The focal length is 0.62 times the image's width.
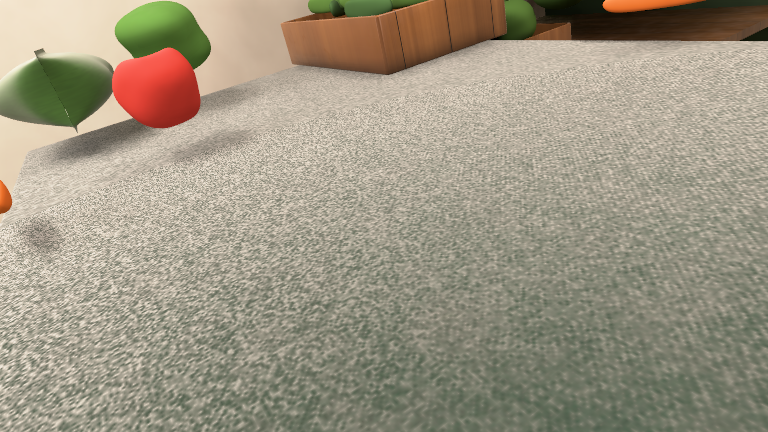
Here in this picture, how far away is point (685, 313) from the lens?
296 mm

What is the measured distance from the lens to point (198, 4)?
5.843 feet

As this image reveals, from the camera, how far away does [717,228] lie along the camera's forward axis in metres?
0.362

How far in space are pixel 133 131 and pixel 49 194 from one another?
1.206 feet

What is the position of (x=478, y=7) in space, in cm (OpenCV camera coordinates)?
(23.1, -50.9, 117.1)

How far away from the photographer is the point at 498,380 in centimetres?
28.2

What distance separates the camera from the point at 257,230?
52.9 cm

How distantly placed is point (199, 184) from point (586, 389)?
604mm

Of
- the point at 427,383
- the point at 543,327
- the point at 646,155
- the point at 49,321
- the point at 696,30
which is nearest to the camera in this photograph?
the point at 427,383

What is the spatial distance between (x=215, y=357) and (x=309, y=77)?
1.056 m

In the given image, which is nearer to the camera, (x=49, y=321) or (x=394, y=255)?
(x=394, y=255)

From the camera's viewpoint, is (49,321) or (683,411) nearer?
(683,411)

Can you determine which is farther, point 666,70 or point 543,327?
point 666,70

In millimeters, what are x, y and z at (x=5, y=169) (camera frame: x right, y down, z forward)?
(-1281, -157, 1624)

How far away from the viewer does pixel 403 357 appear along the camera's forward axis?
1.031ft

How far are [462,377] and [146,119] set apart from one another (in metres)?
0.698

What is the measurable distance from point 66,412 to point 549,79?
771 millimetres

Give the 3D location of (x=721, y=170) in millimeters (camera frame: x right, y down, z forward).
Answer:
(305, -41, 433)

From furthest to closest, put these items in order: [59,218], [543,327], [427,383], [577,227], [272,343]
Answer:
[59,218] → [577,227] → [272,343] → [543,327] → [427,383]

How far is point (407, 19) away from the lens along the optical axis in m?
1.079

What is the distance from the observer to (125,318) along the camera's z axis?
428 mm

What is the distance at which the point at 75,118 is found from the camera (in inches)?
37.44

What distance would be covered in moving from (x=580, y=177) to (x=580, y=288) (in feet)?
0.582
